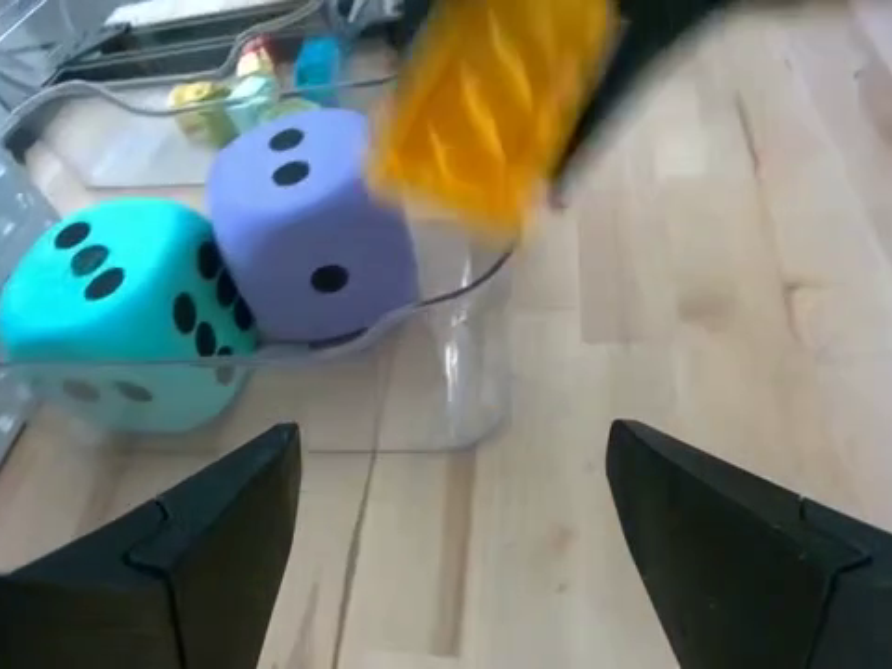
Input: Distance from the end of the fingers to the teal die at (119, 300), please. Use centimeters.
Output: Approximately 17.2 cm.
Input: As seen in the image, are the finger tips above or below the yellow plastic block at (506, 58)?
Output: Below.
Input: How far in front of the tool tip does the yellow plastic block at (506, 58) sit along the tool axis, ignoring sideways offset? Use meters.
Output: Approximately 0.025 m.
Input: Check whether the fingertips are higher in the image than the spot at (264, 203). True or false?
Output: False.
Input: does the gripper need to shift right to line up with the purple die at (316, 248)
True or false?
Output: False.
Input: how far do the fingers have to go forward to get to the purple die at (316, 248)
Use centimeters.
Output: Approximately 15.6 cm.
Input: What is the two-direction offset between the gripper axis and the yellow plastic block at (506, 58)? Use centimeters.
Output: Right by 0.9 cm / up by 6.7 cm.
